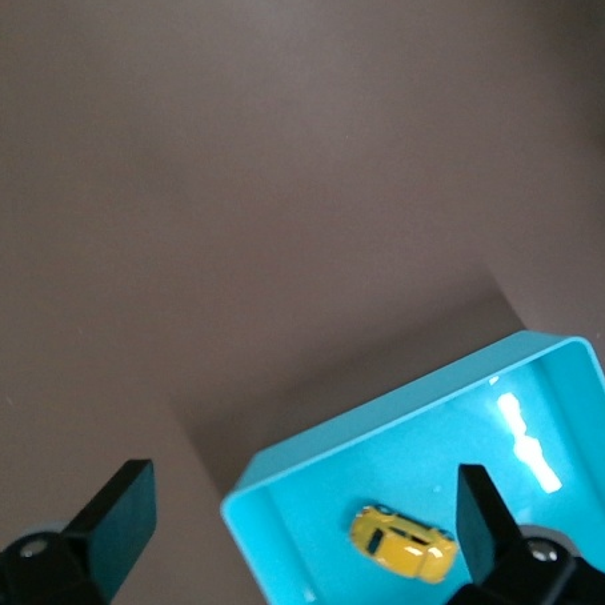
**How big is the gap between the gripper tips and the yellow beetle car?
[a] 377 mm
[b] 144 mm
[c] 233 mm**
a

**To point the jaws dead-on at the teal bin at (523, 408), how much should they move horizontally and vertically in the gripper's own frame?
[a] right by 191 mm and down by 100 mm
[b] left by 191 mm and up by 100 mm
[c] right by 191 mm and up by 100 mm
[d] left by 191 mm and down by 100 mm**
a

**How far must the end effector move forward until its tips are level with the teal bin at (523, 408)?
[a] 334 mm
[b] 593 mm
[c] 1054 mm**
a

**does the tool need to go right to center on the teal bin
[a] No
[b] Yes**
b

